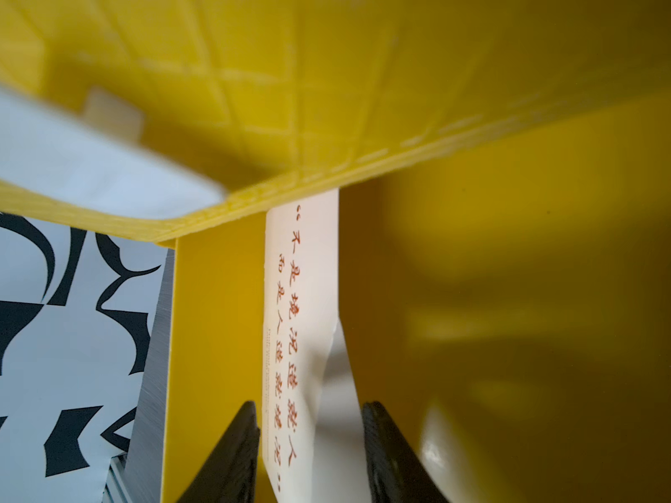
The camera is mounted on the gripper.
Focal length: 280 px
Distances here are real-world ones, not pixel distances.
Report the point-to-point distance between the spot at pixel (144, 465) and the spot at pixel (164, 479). 40.7 cm
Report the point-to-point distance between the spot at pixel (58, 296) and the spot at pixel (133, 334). 13.9 cm
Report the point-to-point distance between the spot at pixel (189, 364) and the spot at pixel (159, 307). 43.4 cm
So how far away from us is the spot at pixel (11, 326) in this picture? 40.8 cm
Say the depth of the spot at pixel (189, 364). 14.9 cm
